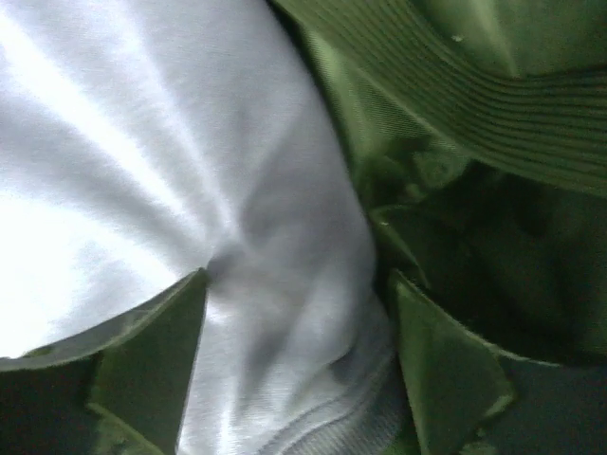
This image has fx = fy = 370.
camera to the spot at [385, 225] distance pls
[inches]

Depth: 5.3 inches.

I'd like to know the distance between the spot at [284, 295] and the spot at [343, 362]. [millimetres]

~31 millimetres

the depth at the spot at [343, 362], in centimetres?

I'd say 12.8 centimetres.

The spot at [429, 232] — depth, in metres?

I'd estimate 0.134 metres.

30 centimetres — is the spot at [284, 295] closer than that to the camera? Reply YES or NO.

YES

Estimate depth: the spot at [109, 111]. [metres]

0.130 metres.

